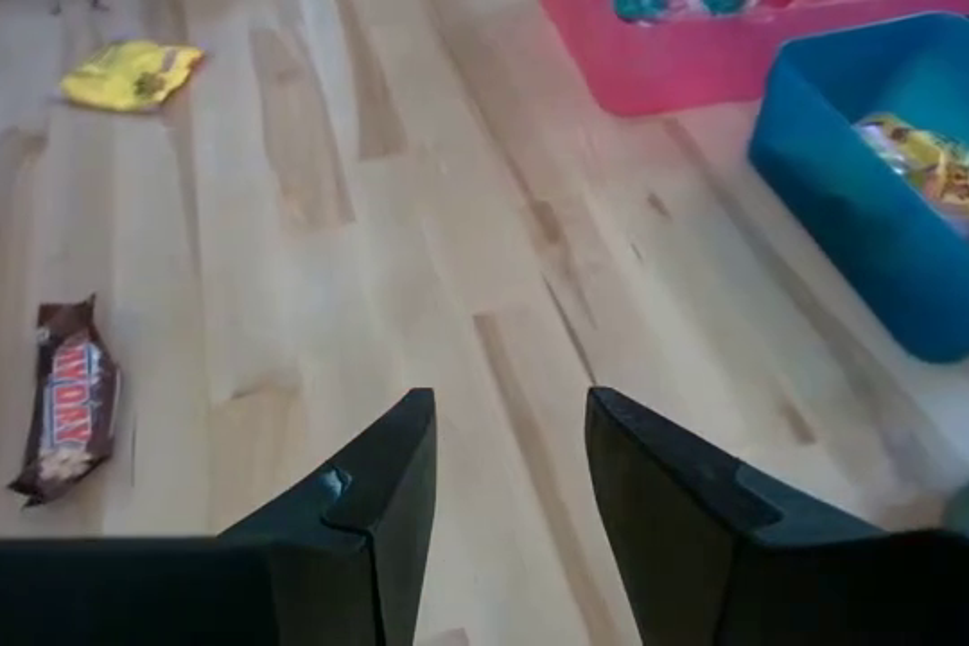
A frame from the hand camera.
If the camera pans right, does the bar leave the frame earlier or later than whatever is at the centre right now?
Earlier.
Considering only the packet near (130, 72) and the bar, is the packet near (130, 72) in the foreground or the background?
The background.
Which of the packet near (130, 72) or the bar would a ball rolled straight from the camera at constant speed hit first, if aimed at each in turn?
The bar.
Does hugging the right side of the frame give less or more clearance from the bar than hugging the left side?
More.
